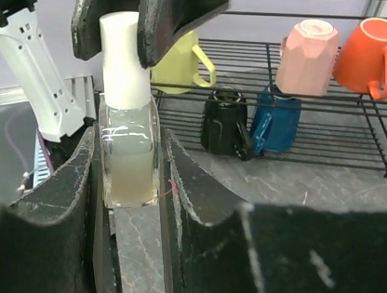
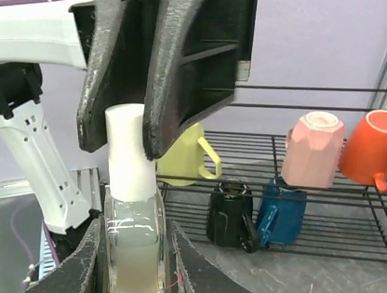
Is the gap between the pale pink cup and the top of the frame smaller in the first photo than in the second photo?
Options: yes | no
yes
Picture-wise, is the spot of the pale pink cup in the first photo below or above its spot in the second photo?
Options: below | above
above
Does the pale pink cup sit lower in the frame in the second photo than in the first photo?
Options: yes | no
yes
